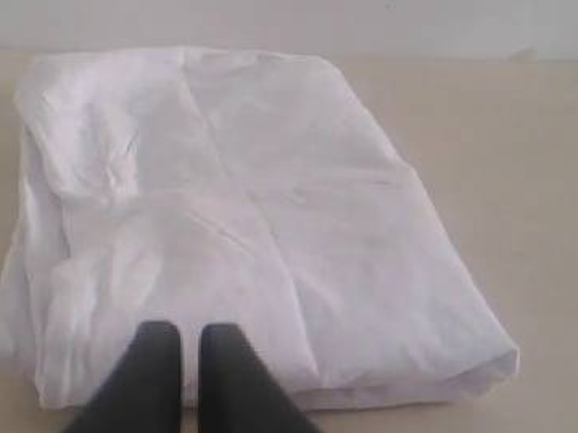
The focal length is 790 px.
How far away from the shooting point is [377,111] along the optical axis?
2.022ft

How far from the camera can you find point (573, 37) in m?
0.729

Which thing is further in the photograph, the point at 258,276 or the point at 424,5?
the point at 424,5

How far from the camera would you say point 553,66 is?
72.9cm

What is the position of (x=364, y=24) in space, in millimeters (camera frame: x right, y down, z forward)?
(63, -163, 680)

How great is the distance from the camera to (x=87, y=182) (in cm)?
39.9

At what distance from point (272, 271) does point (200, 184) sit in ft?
0.322

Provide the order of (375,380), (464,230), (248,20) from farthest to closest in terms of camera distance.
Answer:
1. (248,20)
2. (464,230)
3. (375,380)

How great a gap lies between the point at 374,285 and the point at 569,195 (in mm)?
234

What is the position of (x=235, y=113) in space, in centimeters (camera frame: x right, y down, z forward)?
(-3.4, -6.5, 50.0)

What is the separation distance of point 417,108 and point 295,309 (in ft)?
1.098

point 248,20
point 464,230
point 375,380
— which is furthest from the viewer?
point 248,20

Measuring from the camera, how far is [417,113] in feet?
2.038

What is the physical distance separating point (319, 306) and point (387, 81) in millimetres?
365

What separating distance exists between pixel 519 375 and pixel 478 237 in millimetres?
107

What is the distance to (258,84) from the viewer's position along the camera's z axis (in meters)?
0.530

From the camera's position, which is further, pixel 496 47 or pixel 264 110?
pixel 496 47

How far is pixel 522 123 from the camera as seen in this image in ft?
2.051

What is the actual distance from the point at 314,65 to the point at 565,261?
204mm

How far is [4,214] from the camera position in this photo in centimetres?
44.9

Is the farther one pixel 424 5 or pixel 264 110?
pixel 424 5

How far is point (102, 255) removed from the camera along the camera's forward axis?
0.331m

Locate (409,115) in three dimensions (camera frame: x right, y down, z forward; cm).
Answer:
(9.1, -7.7, 61.7)
